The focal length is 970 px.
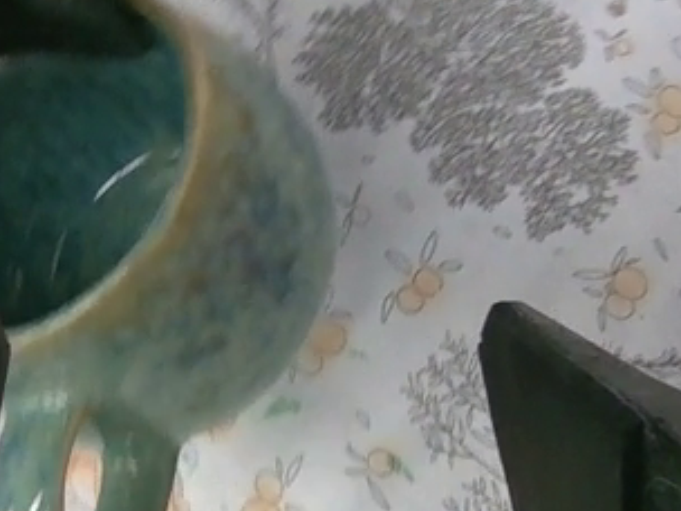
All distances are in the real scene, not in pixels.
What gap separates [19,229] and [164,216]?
88mm

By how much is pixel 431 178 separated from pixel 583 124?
51mm

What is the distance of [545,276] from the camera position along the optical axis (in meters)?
0.31

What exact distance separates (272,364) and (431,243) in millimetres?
102

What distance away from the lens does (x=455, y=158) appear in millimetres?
323

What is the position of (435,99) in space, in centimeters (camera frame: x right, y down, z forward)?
(3.1, -5.2, 32.8)

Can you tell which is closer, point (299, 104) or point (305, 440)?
point (305, 440)

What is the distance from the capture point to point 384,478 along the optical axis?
1.006 ft

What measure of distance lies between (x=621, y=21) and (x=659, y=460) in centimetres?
25.8

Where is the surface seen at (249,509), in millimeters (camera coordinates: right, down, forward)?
(-30, 81, 312)

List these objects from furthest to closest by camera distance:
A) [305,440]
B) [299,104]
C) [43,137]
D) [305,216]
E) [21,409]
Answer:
1. [299,104]
2. [305,440]
3. [43,137]
4. [305,216]
5. [21,409]

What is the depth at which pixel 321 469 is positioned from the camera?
1.019ft

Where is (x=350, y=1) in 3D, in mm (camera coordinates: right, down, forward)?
(3, -90, 342)

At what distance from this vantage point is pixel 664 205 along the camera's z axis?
30.7 centimetres

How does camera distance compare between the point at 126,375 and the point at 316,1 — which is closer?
the point at 126,375

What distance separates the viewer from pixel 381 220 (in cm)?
32.3

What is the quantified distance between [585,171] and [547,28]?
5.1 cm

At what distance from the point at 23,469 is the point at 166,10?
102mm

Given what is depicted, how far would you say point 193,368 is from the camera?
208 millimetres

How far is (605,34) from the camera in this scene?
0.32m

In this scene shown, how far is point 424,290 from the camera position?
316mm

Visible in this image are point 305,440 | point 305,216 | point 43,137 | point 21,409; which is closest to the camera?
point 21,409
